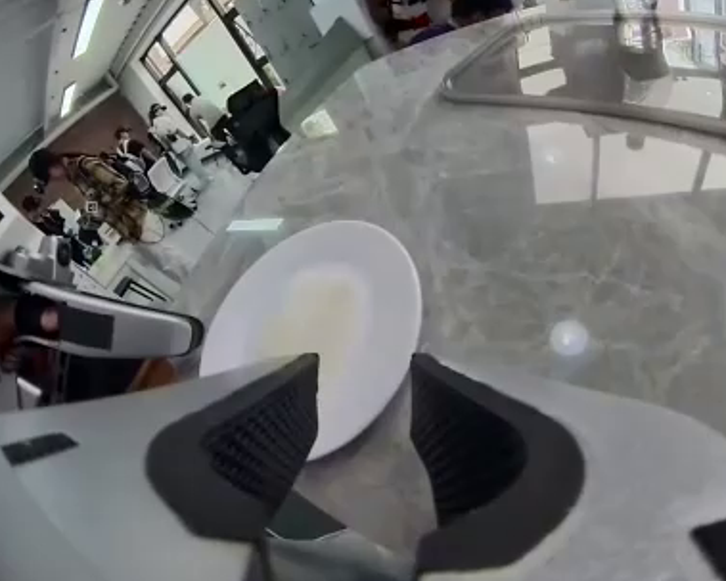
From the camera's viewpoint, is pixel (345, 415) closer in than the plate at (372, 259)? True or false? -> True
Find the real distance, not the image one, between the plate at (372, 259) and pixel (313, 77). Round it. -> 322 centimeters
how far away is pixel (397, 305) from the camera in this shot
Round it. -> 15 centimeters
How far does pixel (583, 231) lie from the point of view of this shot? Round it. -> 13 centimeters
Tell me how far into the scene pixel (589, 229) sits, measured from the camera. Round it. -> 13 centimeters
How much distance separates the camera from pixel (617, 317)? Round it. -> 10 centimeters
